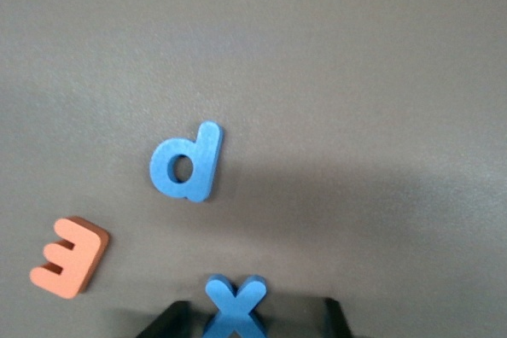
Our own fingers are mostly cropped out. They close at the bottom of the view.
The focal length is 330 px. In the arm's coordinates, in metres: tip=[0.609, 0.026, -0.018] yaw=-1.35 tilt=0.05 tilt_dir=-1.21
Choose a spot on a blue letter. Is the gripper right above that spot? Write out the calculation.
Blue letter: pixel (203, 151)
Going straight down, the gripper lands at: (255, 323)
Offset right in the picture ≈ -0.018 m
Offset up in the picture ≈ 0.084 m
Picture right, in the arm's axes = (cos(yaw), sin(yaw)) = (cos(-1.35), sin(-1.35)) = (0.219, -0.976)
Picture up, in the arm's axes = (-sin(yaw), cos(yaw)) = (0.976, 0.219)
Move = offset right · picture right + offset up · picture up = -0.018 · (0.219, -0.976) + 0.084 · (0.976, 0.219) = (0.078, 0.036) m
New position = tip + move = (0.609, 0.026) + (0.078, 0.036) = (0.687, 0.062) m
Length of the move = √(0.078² + 0.036²) = 0.086 m
Lined up (within 0.02 m)? 0.086 ≥ 0.02, so no
